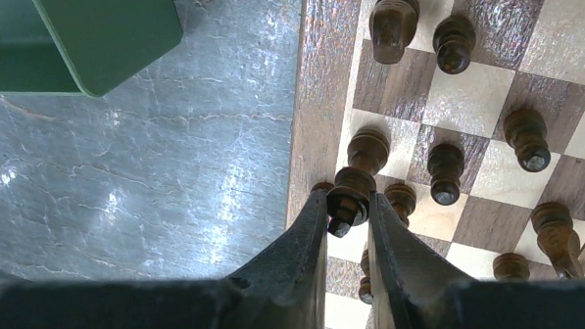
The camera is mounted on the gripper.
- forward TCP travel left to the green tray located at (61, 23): 3.9 cm
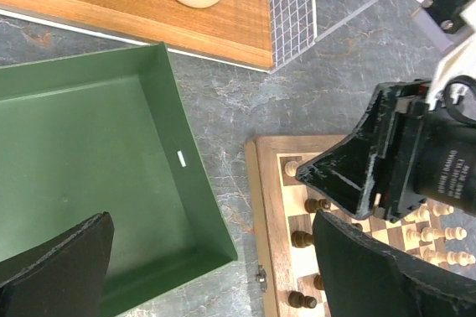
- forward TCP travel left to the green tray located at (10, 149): 11.2 cm
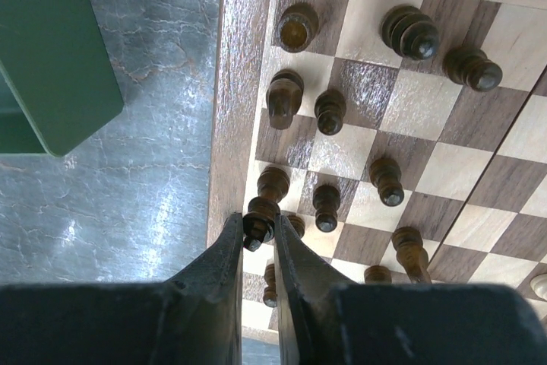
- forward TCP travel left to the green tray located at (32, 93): 3.9 cm
